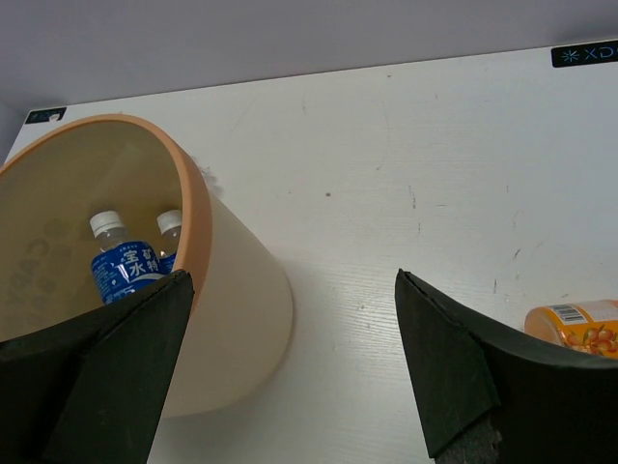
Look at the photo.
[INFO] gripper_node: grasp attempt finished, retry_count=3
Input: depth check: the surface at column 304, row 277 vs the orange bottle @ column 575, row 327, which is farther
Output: the surface at column 304, row 277
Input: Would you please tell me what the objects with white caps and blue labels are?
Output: Plastic bottles
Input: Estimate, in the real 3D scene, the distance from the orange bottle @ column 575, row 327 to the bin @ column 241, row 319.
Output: 27.1 centimeters
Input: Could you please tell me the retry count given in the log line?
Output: The retry count is 3.
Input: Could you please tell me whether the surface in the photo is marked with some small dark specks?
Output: Yes, it has some small dark specks.
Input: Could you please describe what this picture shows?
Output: Two black gripper fingers reach over a white surface, with a beige container holding blue-labelled bottles on the left and an orange item with a barcode on the right.
